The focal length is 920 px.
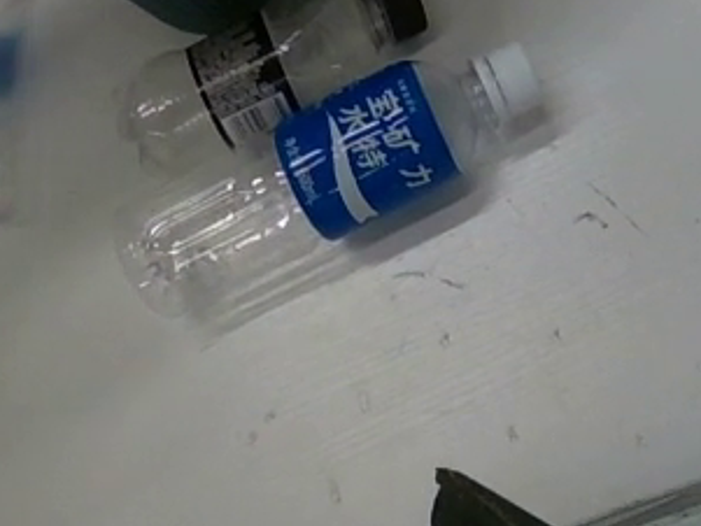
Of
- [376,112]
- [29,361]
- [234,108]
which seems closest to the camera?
[376,112]

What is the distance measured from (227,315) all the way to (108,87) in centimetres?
15.6

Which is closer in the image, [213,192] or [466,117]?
[466,117]

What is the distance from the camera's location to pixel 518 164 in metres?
0.464

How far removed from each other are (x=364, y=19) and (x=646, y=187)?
0.495 feet

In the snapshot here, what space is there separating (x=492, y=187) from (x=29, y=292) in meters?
0.271

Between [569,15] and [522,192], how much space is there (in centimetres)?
8.5

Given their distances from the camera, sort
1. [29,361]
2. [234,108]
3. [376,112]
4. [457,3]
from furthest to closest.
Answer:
[29,361]
[457,3]
[234,108]
[376,112]

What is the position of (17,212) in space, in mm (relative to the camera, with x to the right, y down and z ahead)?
(-202, -32, 540)

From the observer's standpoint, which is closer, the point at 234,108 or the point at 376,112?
the point at 376,112

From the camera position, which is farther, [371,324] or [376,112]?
[371,324]

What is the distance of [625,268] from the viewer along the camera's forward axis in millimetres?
443

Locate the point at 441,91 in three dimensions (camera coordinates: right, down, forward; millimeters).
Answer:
(38, -74, 427)

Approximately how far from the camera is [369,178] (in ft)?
1.386

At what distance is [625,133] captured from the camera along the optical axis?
453 millimetres

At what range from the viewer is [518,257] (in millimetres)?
456

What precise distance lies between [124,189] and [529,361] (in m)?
0.243

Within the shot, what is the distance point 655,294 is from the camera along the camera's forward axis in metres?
0.438

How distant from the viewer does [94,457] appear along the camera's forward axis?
0.501 m

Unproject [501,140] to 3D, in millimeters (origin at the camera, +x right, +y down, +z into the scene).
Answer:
(70, -57, 467)

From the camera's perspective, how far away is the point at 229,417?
482 mm

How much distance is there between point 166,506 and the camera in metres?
0.484

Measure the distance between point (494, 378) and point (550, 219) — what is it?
0.078 meters
